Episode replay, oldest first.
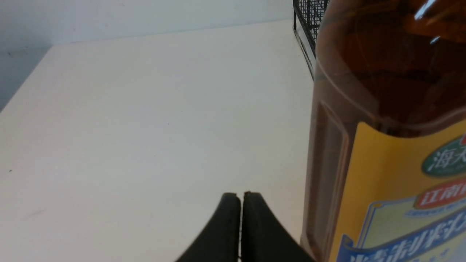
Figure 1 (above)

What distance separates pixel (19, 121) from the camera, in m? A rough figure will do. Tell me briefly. About 0.40 metres.
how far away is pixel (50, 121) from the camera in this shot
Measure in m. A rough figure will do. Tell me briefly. Around 0.40 metres.
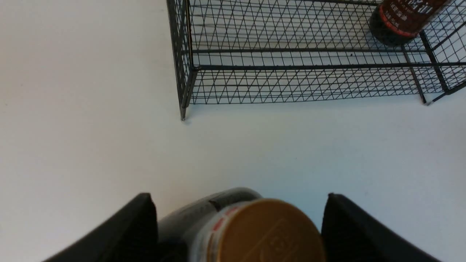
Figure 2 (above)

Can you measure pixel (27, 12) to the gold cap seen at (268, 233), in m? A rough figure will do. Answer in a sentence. It comes to 0.43 metres.
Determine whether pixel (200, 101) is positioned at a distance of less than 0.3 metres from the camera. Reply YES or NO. NO.
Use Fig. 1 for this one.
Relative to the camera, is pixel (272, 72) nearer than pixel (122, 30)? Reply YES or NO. YES.
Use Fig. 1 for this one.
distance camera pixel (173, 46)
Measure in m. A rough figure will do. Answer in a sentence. It's roughly 0.52 metres from the lens.
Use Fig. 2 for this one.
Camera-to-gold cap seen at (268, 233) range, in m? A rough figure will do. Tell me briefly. Estimated at 0.09 metres.
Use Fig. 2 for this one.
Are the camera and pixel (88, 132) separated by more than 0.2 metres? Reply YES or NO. YES.
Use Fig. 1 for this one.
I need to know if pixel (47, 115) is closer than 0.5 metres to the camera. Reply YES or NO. YES.
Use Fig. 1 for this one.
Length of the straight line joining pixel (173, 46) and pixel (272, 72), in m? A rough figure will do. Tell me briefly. Best guess: 0.17 metres.
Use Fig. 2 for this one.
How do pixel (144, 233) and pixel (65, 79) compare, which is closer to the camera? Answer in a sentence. Pixel (144, 233) sits closer.
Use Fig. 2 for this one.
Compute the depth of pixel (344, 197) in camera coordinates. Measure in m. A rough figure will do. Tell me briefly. Close to 0.11 metres.
